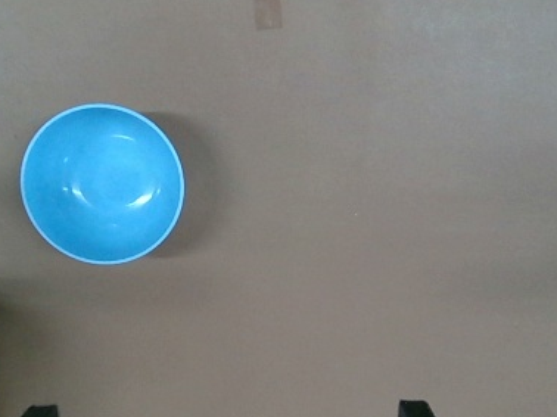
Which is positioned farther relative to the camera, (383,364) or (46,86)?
(383,364)

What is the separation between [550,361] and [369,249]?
0.728 ft

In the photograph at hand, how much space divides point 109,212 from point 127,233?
2.8 centimetres

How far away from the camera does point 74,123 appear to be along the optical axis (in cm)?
47.8

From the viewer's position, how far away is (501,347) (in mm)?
573

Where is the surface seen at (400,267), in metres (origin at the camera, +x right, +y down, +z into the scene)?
(0.117, 0.057, 0.552)

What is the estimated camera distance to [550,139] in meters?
0.536

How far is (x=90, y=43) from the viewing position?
0.500 meters

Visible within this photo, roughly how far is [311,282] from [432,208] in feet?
0.440

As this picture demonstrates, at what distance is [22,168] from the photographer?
1.531ft

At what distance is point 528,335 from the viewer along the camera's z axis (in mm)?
572

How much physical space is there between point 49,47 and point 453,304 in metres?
0.447

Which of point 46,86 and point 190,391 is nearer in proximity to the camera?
point 46,86

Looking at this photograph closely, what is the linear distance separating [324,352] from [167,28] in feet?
1.116

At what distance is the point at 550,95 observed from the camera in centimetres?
52.8

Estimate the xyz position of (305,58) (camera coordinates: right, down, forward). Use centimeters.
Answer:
(2.4, -13.5, 51.1)

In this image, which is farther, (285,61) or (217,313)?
(217,313)

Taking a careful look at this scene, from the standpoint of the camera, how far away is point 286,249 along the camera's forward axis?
544 millimetres

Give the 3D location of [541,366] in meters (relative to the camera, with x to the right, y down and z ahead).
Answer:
(0.265, 0.159, 0.579)

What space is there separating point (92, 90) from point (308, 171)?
8.25 inches

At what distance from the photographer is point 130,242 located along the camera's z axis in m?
0.500
